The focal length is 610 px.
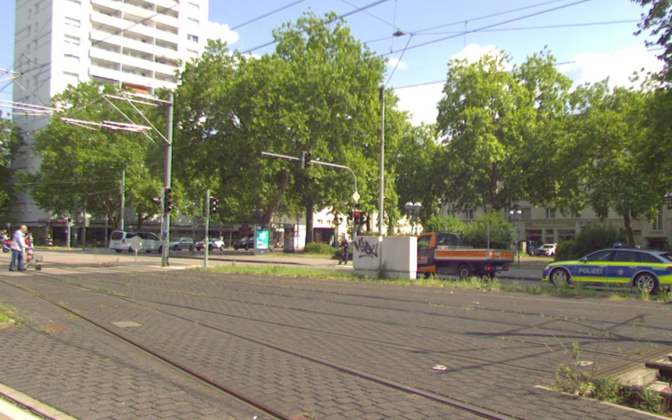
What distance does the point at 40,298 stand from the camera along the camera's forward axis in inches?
561

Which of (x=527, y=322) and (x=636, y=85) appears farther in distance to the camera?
(x=636, y=85)

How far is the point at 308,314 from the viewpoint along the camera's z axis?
11510mm

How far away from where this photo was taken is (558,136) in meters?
60.6

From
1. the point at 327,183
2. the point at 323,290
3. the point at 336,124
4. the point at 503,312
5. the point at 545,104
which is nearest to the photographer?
the point at 503,312

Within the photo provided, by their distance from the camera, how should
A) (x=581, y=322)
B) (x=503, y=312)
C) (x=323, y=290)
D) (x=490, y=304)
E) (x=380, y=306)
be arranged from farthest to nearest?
(x=323, y=290), (x=490, y=304), (x=380, y=306), (x=503, y=312), (x=581, y=322)

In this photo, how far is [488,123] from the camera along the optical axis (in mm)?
66010

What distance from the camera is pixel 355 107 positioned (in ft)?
160

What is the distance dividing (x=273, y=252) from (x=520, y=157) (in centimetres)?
3012

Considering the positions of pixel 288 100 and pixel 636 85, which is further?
pixel 636 85

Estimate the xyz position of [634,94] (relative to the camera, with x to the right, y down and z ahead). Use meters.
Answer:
(28.22, -10.55, 56.20)

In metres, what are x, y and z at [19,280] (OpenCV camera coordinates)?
(-10.07, 2.18, 20.23)

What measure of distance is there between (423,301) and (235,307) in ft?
14.1

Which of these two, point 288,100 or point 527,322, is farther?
point 288,100

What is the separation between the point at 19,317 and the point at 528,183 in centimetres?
6227

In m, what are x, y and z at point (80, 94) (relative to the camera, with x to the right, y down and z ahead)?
(-33.03, -14.47, 81.93)

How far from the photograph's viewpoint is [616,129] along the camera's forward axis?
52.8 m

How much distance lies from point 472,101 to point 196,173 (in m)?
31.1

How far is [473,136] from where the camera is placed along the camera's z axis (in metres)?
66.6

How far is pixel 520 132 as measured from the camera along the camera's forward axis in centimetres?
6634

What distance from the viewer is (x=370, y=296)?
15.1 metres

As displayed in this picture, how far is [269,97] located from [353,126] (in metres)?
9.76

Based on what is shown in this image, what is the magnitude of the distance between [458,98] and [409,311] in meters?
60.3
